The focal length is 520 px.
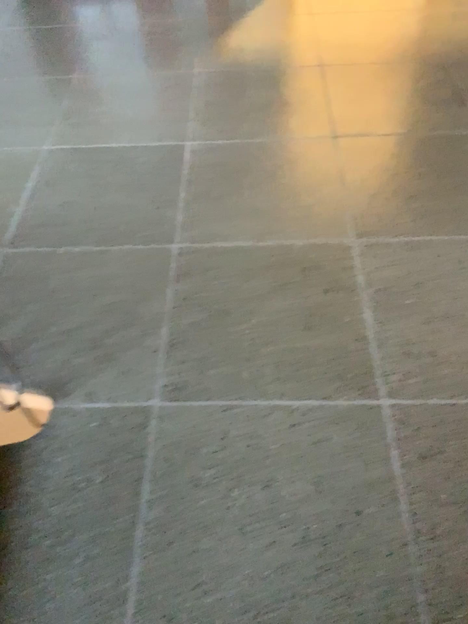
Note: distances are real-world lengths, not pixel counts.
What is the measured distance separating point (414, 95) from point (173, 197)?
4.58ft

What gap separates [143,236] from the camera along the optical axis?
81.4 inches

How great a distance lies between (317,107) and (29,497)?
217cm

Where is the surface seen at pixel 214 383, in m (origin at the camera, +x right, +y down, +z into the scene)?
(-0.06, 0.24, 1.62)

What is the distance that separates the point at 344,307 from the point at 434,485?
640 millimetres

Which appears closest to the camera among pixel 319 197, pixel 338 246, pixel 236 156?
pixel 338 246

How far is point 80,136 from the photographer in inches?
101

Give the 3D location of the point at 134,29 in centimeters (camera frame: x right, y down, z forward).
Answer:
(-63, -175, 331)

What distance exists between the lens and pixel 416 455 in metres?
1.42

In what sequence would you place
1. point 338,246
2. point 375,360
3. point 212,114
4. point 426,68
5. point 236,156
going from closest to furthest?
point 375,360
point 338,246
point 236,156
point 212,114
point 426,68

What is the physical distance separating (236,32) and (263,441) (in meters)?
2.69

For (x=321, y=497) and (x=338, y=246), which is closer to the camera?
(x=321, y=497)

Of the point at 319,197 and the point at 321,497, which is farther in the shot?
the point at 319,197

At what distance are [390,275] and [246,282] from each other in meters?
0.51

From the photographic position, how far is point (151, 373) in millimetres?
1650

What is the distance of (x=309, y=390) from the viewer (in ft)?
5.18

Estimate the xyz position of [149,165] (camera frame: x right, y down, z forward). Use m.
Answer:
(-0.38, -0.64, 2.38)

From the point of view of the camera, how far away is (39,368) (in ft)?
5.58

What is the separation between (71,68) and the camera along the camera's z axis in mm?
3035

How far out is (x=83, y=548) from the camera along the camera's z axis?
4.32 feet

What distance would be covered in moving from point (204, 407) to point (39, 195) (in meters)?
1.31

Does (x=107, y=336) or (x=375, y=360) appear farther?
(x=107, y=336)

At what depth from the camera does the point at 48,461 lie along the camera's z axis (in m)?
1.47
